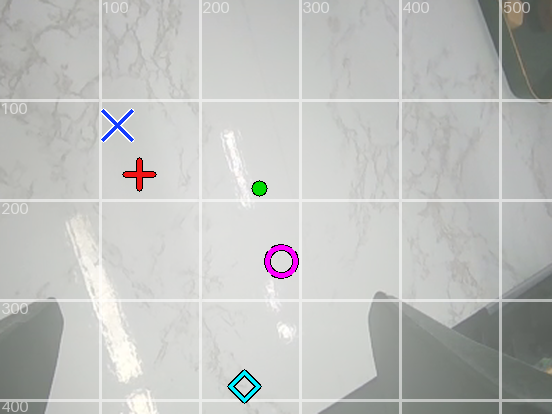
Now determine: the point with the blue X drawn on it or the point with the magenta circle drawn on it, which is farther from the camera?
The point with the magenta circle drawn on it.
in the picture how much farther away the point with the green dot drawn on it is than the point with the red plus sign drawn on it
54 millimetres.
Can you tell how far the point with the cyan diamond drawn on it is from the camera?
373 millimetres.
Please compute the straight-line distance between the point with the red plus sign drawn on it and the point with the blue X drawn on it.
32 millimetres.
